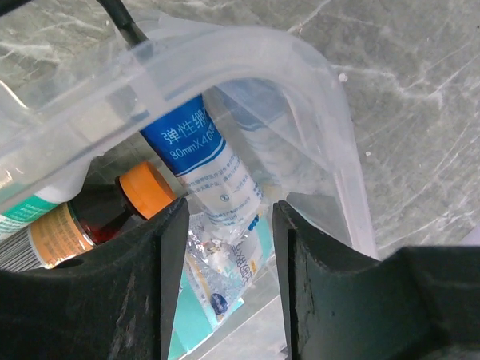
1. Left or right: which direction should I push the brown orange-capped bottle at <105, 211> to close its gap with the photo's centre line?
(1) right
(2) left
(1)
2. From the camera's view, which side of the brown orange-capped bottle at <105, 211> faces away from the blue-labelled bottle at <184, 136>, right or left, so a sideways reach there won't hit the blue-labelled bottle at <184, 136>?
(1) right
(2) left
(2)
